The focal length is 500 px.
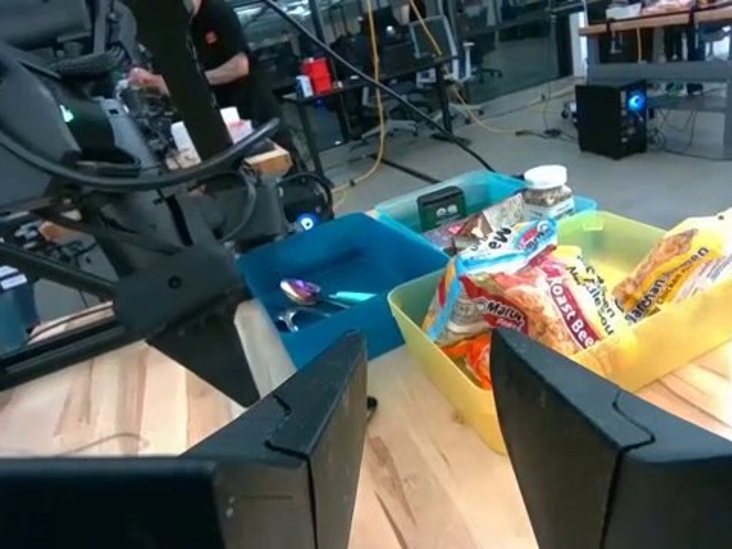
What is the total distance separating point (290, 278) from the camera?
0.699 m

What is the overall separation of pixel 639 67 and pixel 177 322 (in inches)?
142.76

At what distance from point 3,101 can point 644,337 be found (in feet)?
1.291

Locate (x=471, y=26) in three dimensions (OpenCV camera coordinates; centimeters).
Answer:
(103.9, -242.3, 476.4)

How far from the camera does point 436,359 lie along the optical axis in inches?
15.30

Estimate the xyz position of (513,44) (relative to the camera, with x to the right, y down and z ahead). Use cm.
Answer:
(149.9, -233.5, 493.8)

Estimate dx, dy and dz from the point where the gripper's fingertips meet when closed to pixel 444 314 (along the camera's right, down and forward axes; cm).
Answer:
(4.9, 1.6, 30.1)

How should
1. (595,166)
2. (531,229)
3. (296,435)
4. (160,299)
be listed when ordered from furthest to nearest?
(595,166) > (531,229) > (160,299) > (296,435)

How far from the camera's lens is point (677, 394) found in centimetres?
35.7

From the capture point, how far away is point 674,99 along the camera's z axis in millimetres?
3070

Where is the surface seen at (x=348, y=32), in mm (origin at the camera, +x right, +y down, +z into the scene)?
(-145, -2048, 4184)

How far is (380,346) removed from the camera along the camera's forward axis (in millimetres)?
493

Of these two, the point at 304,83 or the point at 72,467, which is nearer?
the point at 72,467

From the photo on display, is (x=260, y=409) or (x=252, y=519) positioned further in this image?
(x=260, y=409)

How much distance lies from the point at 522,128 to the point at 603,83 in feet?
3.981

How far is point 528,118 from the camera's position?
451.7cm

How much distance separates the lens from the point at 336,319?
0.459m

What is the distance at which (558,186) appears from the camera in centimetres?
53.4

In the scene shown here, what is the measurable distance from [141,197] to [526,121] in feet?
15.253

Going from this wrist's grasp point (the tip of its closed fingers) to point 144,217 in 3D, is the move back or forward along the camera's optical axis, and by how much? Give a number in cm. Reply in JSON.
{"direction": "forward", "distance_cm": 18.5}

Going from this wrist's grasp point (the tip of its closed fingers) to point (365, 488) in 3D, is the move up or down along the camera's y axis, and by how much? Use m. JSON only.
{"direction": "down", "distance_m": 0.137}

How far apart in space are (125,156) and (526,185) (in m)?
0.416

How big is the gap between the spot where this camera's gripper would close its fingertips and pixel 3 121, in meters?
0.223

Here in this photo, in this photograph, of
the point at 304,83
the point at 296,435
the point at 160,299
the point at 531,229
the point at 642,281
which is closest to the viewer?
the point at 296,435

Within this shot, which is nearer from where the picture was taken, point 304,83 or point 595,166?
point 595,166

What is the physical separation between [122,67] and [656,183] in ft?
9.844

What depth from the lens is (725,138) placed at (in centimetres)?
276.5
